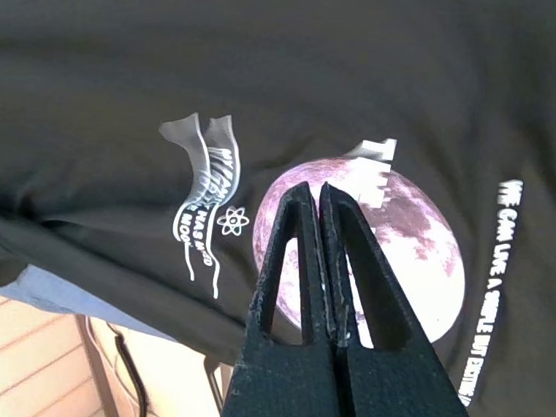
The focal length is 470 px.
What's the camera depth reading for the point at 347,102, in millimeters?

260 mm or so.

Quick check: how far is the point at 112,31 from the point at 221,51, in millimeters?

Roughly 85 mm.

The garment at pixel 319,47 or the point at 232,124, farther from camera?

It would be the point at 232,124.

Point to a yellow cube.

The camera can't see the yellow cube from here.

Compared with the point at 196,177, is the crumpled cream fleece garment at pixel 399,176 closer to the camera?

No crumpled cream fleece garment in view, so I can't say.

